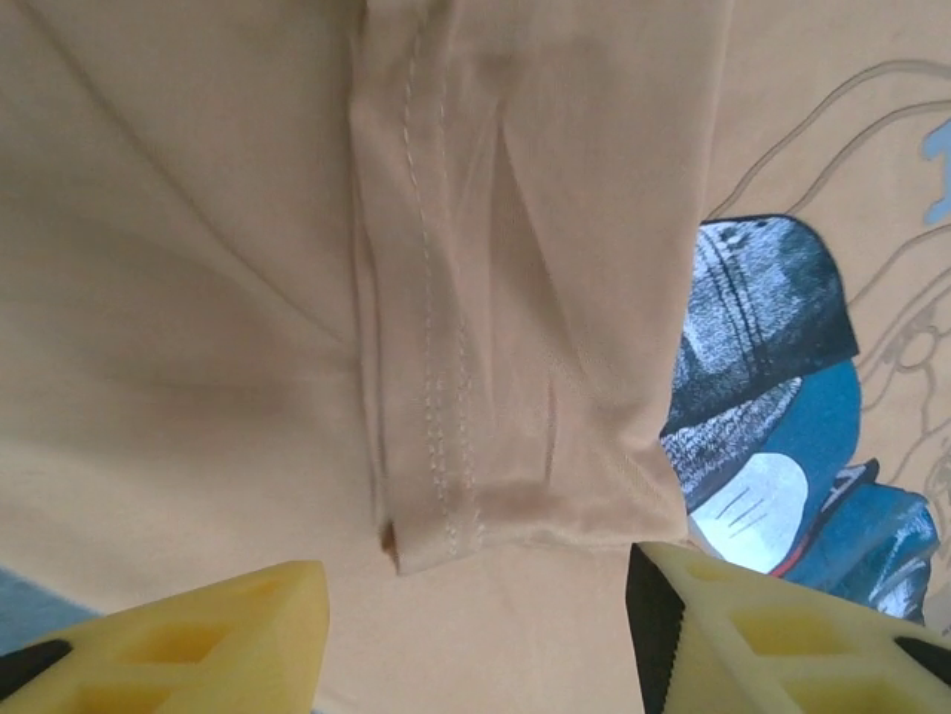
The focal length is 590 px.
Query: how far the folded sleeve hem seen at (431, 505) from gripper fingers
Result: Looks like 4.6 centimeters.
